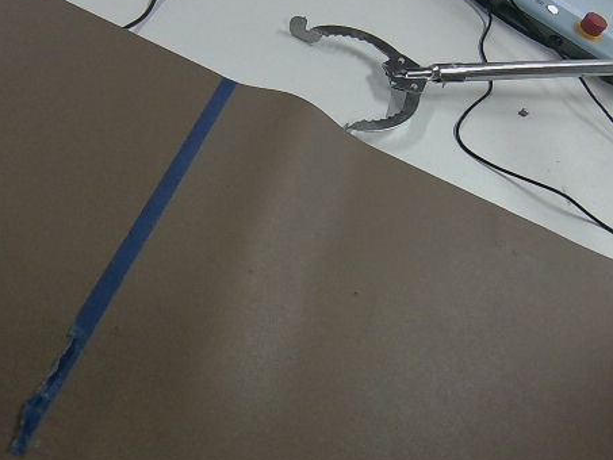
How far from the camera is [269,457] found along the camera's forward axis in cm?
28.6

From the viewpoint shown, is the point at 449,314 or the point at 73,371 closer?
the point at 73,371

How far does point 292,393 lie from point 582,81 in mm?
608

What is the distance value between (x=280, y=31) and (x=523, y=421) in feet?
1.433

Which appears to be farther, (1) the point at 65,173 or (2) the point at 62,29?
(2) the point at 62,29

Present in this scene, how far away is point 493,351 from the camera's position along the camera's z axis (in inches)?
14.23

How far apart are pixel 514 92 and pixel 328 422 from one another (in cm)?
52.3

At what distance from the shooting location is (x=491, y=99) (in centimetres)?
68.4

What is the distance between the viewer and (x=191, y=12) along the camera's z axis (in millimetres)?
596

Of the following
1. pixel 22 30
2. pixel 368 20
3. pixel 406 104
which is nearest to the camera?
pixel 22 30

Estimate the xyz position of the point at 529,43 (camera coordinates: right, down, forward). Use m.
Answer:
(0.276, -0.230, 0.778)

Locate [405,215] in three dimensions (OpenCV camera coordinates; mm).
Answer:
(62, -9, 397)

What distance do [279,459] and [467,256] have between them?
0.180 meters

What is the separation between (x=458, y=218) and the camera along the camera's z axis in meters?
0.411

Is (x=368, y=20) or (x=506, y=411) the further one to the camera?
(x=368, y=20)

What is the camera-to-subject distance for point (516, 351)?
0.367 metres

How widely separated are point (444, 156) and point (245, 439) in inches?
15.53

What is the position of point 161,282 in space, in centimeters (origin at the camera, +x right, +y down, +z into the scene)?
(-7.2, 2.6, 31.5)

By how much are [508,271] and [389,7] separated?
1.383 feet

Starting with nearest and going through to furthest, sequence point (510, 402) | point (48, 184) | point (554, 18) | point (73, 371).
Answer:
point (73, 371)
point (48, 184)
point (510, 402)
point (554, 18)

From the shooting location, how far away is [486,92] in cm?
68.9

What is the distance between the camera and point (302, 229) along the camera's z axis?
0.363m

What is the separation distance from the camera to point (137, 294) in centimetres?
30.7
